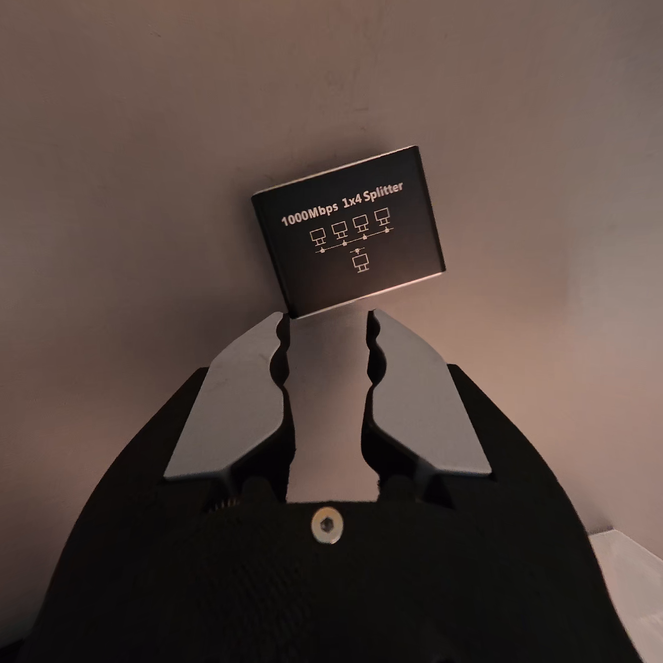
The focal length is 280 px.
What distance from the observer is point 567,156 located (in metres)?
0.162

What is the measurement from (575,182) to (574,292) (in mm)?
65

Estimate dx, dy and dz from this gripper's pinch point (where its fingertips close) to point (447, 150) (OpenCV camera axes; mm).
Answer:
(67, -96, 13)

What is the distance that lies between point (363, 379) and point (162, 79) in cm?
19.6

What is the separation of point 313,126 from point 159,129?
0.082 metres

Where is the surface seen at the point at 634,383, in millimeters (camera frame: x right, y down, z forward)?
(204, 35, 188)

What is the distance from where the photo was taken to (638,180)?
6.58 inches

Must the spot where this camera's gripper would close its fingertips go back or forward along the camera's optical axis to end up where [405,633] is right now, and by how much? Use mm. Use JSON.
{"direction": "back", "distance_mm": 106}

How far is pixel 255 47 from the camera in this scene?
14.4 centimetres

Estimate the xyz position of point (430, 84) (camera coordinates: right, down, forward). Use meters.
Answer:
(0.054, -0.135, 0.152)

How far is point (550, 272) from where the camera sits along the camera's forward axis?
0.567 ft

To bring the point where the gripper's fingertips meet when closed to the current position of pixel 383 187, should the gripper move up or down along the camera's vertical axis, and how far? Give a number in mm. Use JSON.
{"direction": "up", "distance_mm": 62}

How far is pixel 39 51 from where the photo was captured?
13.8cm

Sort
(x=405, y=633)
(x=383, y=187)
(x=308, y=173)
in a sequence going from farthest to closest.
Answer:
(x=308, y=173), (x=383, y=187), (x=405, y=633)

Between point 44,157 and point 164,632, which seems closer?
point 164,632

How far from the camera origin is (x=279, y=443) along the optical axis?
71 mm

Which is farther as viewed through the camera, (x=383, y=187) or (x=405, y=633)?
(x=383, y=187)

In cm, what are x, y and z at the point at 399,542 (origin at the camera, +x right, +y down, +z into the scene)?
(1.2, 3.6, 4.8)

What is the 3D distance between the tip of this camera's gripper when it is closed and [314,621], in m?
0.116

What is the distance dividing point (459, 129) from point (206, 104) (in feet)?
0.454

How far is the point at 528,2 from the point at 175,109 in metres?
0.196

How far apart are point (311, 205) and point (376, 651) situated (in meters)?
0.140

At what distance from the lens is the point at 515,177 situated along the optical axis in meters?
0.162

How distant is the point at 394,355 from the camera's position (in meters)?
0.098

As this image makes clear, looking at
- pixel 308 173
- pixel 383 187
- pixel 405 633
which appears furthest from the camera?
pixel 308 173

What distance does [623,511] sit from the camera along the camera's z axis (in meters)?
0.203

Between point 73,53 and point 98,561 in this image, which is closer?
point 98,561
